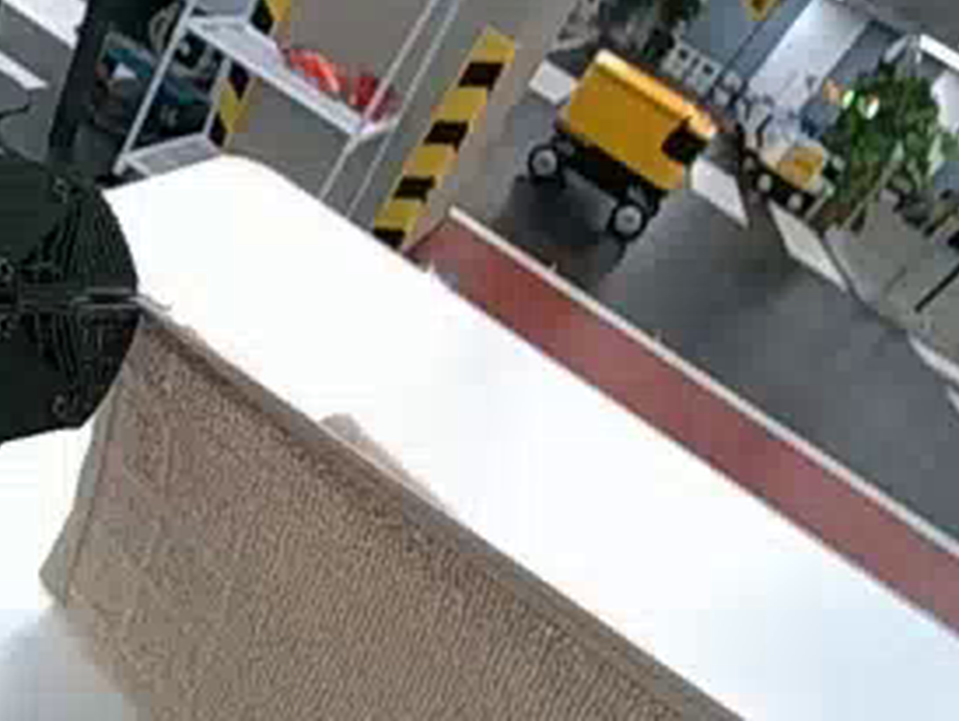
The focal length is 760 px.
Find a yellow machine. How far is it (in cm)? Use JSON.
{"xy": [631, 134], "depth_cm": 386.4}
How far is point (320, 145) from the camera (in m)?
2.279
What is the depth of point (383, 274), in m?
0.588
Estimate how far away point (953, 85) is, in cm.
812.0
